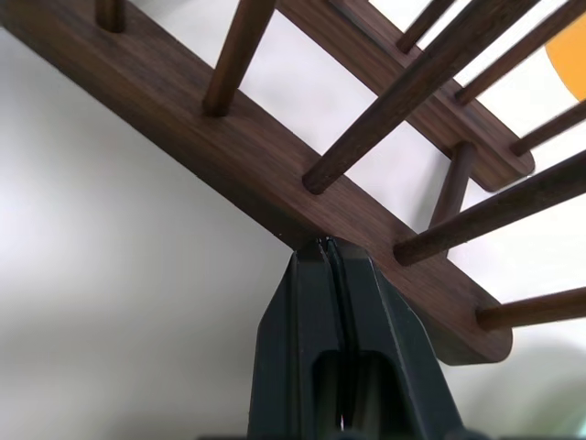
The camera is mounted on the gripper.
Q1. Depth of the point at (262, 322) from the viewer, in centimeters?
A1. Approximately 6.8 cm

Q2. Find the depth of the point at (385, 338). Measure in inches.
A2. Approximately 2.4 in

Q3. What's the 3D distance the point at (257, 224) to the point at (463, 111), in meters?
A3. Approximately 0.127 m

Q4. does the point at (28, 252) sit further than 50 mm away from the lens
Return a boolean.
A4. True

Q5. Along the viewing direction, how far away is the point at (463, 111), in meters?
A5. Approximately 0.177 m

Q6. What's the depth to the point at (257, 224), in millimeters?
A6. Approximately 115 mm

